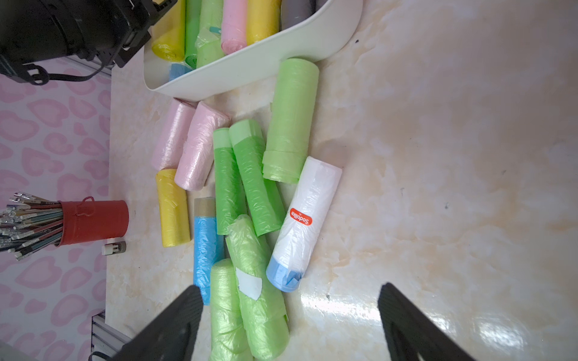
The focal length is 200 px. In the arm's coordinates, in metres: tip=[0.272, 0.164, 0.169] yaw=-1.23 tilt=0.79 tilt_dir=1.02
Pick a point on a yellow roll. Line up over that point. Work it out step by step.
Yellow roll: at (173, 208)
Going straight down, the gripper lands at: (361, 246)
Gap right in the image ≈ -0.309 m
Gap up in the image ≈ 0.035 m
Image right, in the arm's axes = (cos(yaw), sin(yaw)) = (cos(-1.23), sin(-1.23)) = (0.334, -0.942)
Image up, in the arm's axes = (-sin(yaw), cos(yaw)) = (0.942, 0.334)
Move = gap right × image right + gap up × image up = -0.309 × (0.334, -0.942) + 0.035 × (0.942, 0.334) = (-0.070, 0.303) m
New position = tip + move = (0.272, 0.164) + (-0.070, 0.303) = (0.202, 0.467) m
Distance to move = √((-0.070)² + 0.303²) = 0.311 m
Lined up already (within 0.02 m)? 0.311 ≥ 0.02, so no
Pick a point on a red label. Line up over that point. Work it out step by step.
Red label: at (298, 216)
Going straight down, the gripper lands at: (361, 246)
Gap right in the image ≈ -0.057 m
Gap up in the image ≈ 0.030 m
Image right, in the arm's axes = (cos(yaw), sin(yaw)) = (cos(-1.23), sin(-1.23)) = (0.334, -0.942)
Image up, in the arm's axes = (-sin(yaw), cos(yaw)) = (0.942, 0.334)
Move = gap right × image right + gap up × image up = -0.057 × (0.334, -0.942) + 0.030 × (0.942, 0.334) = (0.009, 0.064) m
New position = tip + move = (0.272, 0.164) + (0.009, 0.064) = (0.281, 0.228) m
Distance to move = √(0.009² + 0.064²) = 0.065 m
Lined up already (within 0.02 m)? 0.065 ≥ 0.02, so no
